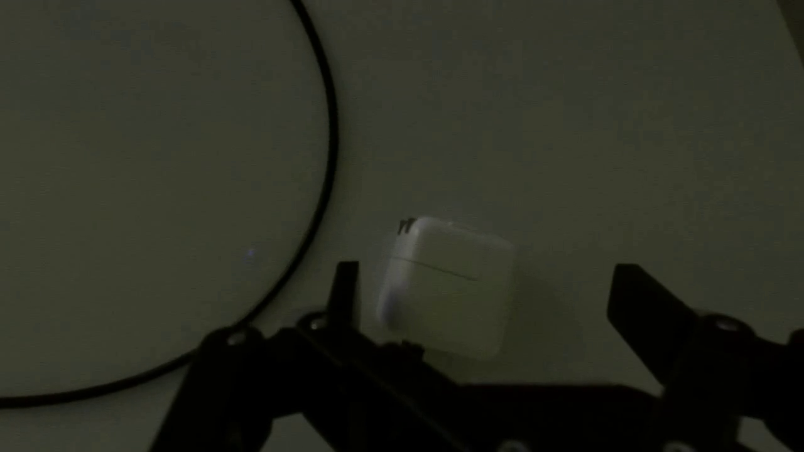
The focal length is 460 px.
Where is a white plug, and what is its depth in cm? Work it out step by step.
Position in the image: (445, 294)
Edges: (386, 272), (509, 302)
Apparent size = sqrt((509 - 386)**2 + (302 - 272)**2) = 127 px
True size ~ 4.6 cm
Distance from the camera = focal length * true size / apparent size = 460 * 4.6 / 127 = 16.7 cm
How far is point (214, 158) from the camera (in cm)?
17.7
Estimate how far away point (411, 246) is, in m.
0.16
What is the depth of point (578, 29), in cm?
21.4
